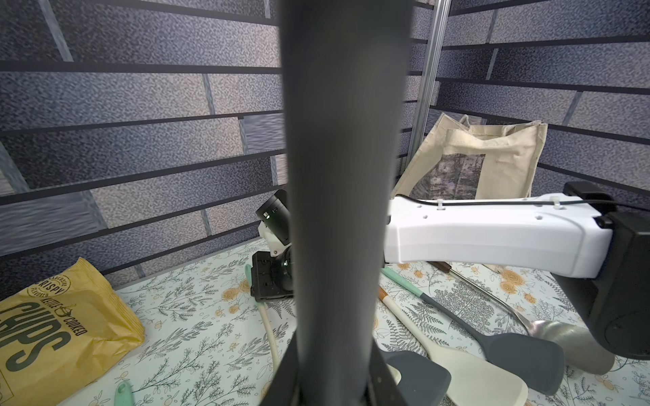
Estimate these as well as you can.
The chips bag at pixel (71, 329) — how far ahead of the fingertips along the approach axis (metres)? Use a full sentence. Along the tool axis, the chips bag at pixel (71, 329) sits beyond the tool tip by 0.151 m.
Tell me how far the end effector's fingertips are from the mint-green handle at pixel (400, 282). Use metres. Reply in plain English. Straight-line range from the fingertips to the mint-green handle at pixel (400, 282): 0.437 m.
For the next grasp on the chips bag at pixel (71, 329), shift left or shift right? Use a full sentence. Measured against the claw, the chips bag at pixel (71, 329) lies left.
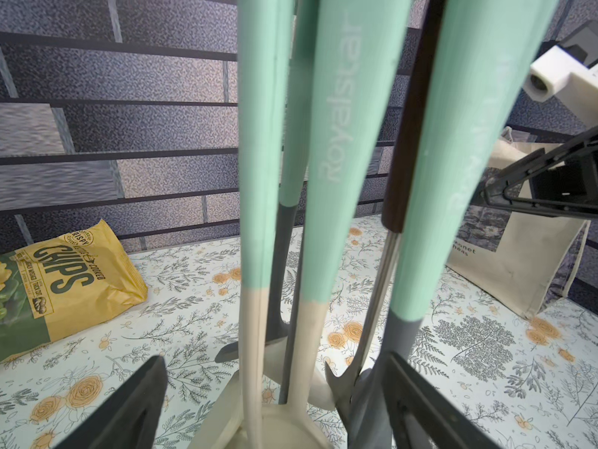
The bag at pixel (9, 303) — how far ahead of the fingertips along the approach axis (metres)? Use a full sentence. Along the tool axis, the bag at pixel (9, 303) sits beyond the tool tip by 0.192 m.
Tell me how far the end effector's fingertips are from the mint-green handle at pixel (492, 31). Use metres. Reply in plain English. Straight-line range from the fingertips to the mint-green handle at pixel (492, 31): 0.107 m.
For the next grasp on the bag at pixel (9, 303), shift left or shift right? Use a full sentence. Measured against the claw, the bag at pixel (9, 303) lies left.
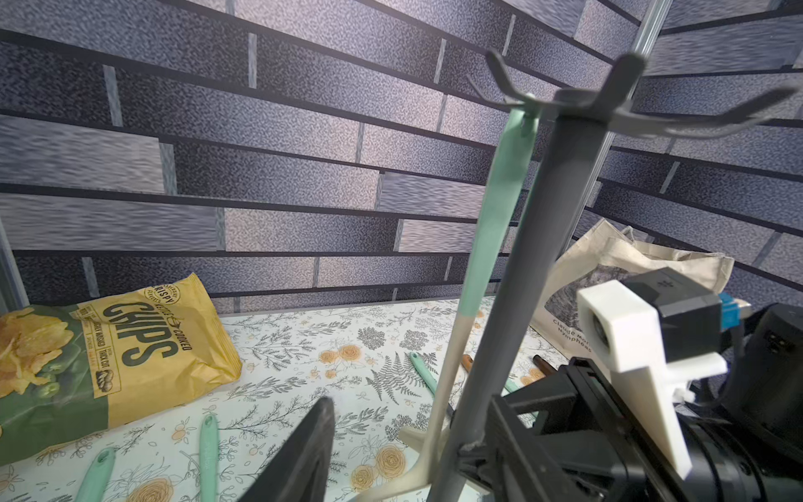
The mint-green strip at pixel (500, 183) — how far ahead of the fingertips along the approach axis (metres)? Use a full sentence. Along the tool axis, the mint-green strip at pixel (500, 183) sits beyond the tool tip by 0.079 m.
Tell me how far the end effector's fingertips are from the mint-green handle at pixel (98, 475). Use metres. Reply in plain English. Straight-line range from the fingertips to the mint-green handle at pixel (98, 475): 0.406 m.
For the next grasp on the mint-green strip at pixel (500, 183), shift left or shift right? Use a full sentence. Measured against the claw, the mint-green strip at pixel (500, 183) lies right.
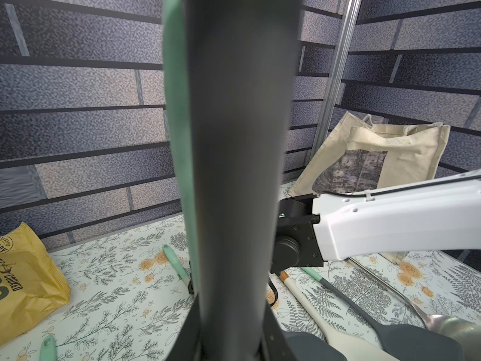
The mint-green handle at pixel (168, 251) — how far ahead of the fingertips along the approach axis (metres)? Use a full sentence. Along the tool axis, the mint-green handle at pixel (168, 251) sits beyond the tool tip by 0.299 m.
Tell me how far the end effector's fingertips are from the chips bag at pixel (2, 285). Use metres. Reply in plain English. Straight-line range from the fingertips to the chips bag at pixel (2, 285): 0.443 m.
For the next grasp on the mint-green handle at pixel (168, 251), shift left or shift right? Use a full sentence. Measured against the claw, the mint-green handle at pixel (168, 251) lies left.
